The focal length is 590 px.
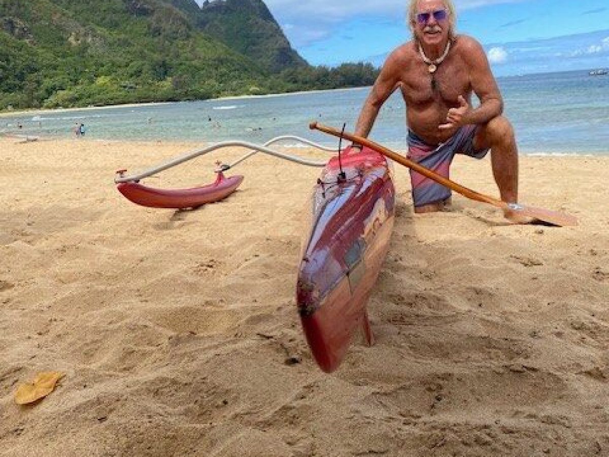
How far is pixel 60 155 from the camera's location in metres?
11.0

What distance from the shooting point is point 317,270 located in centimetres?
167

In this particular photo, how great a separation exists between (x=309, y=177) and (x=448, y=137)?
256 centimetres

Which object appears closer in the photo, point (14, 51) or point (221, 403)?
point (221, 403)

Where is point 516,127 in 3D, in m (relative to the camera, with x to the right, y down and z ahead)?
(5.43, -2.59, 14.95)

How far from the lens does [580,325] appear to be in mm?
2311

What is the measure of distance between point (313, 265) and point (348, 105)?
3925 cm

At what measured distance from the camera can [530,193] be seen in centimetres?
497

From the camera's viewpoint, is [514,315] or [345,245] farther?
[514,315]

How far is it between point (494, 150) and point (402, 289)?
1.58 metres

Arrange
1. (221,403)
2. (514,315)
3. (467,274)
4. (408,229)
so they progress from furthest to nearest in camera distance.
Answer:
(408,229)
(467,274)
(514,315)
(221,403)

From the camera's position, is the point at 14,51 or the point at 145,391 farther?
the point at 14,51

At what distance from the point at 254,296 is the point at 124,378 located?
831 mm

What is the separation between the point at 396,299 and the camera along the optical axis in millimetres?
2641

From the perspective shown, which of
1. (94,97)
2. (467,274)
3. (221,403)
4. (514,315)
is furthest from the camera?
(94,97)

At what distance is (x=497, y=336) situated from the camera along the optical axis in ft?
7.41

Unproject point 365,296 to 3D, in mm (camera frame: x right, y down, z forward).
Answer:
(201, 224, 1938)

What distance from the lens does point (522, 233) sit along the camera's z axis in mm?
3559

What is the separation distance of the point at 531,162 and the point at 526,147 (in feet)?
12.5

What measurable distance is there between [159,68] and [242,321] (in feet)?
262

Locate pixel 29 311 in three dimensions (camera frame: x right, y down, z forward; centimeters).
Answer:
(-130, 39, 276)

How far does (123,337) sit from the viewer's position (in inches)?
95.0

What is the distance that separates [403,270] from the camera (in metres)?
3.01
